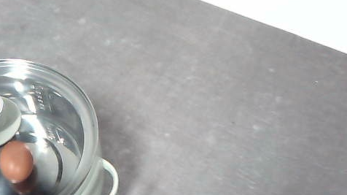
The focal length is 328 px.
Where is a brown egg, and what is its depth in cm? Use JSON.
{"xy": [15, 161], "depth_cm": 42.3}
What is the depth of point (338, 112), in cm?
59.6
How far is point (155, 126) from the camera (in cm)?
56.4
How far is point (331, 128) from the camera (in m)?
0.58
